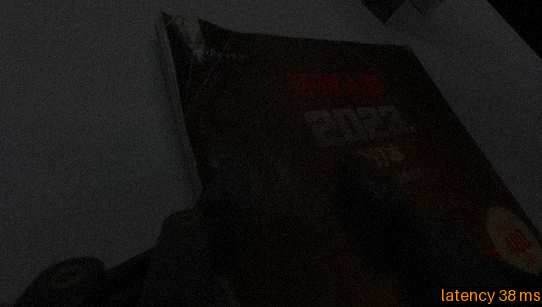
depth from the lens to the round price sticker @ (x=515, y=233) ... 17.6 cm.
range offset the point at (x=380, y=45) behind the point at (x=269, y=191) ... 10.4 cm.
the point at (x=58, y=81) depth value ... 11.4 cm.
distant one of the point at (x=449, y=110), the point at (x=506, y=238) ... The point at (x=449, y=110).
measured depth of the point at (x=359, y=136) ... 16.3 cm.
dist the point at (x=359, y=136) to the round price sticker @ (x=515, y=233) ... 12.2 cm.
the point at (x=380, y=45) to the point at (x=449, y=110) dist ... 7.6 cm.
